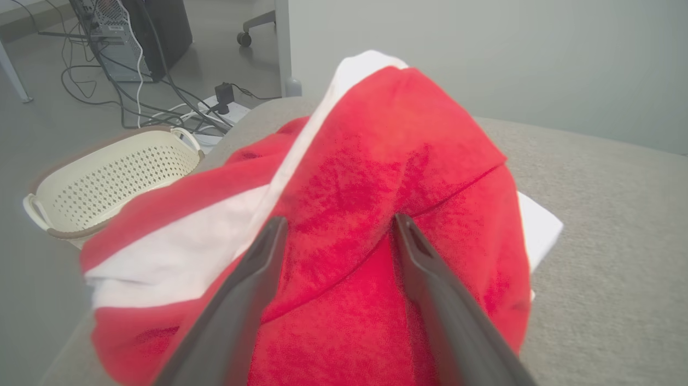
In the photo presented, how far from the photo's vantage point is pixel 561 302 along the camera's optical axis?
0.161m

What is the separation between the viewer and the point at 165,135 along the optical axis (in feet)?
2.330

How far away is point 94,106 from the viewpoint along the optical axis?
1076 mm

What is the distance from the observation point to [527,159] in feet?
0.873

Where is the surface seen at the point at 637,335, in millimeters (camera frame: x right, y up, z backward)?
(179, -87, -148)

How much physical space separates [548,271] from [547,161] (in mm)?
141

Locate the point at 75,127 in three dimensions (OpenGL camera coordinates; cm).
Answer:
(-102.1, 25.1, -98.4)

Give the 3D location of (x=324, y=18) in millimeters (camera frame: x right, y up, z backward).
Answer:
(-39, 350, -543)

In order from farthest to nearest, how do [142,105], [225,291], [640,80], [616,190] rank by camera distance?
[142,105] > [640,80] > [616,190] > [225,291]

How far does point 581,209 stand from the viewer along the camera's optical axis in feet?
0.716

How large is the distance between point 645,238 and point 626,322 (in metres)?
0.091

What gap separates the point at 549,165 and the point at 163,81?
143.6cm

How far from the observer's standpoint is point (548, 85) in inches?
21.61

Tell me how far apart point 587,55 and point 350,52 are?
0.458 meters

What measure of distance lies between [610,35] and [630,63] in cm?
7.8

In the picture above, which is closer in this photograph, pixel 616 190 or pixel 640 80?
pixel 616 190

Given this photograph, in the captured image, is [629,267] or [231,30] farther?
[231,30]

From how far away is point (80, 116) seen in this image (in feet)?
3.373

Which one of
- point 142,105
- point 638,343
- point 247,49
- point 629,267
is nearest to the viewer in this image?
point 638,343

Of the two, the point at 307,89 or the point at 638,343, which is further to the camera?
the point at 307,89

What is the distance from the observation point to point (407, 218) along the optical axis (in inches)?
3.99

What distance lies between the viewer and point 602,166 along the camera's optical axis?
0.879ft

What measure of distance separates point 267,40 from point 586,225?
70.06 inches
